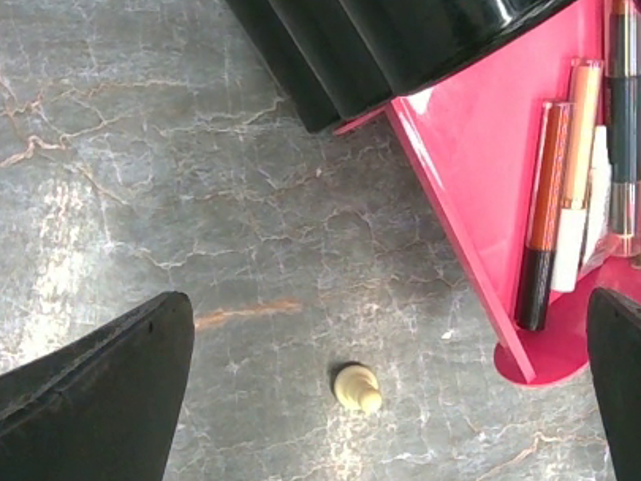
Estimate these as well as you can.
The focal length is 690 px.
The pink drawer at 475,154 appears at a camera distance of 11.0 inches.
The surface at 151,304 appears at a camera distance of 5.3 inches.
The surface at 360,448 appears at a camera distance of 13.5 inches.
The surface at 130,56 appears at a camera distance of 12.2 inches.
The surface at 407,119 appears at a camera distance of 9.2 inches.
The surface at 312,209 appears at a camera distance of 13.1 inches.
